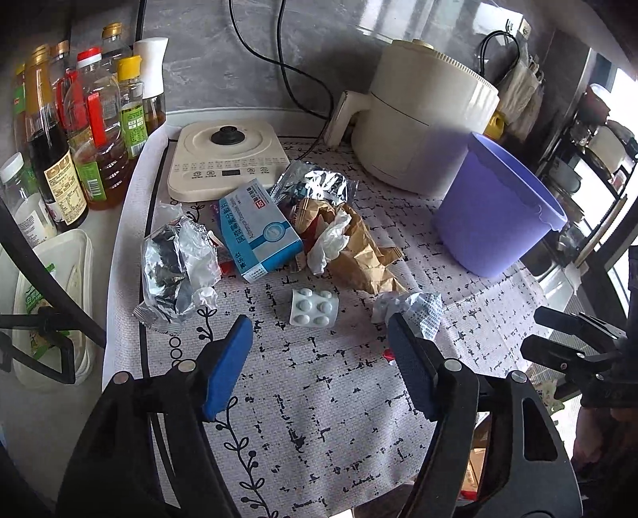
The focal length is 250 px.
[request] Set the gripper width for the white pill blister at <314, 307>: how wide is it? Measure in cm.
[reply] That'd be about 4.2 cm.
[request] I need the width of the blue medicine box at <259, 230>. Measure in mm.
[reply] I'd estimate 63 mm.
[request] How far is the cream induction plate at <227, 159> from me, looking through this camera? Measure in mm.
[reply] Its depth is about 310 mm.
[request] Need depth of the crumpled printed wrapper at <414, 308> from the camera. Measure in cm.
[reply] It's roughly 18.4 cm from the lens.
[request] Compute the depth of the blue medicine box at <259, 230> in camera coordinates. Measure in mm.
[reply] Somewhere near 231 mm.
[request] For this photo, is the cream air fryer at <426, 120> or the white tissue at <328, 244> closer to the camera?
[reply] It looks like the white tissue is nearer.
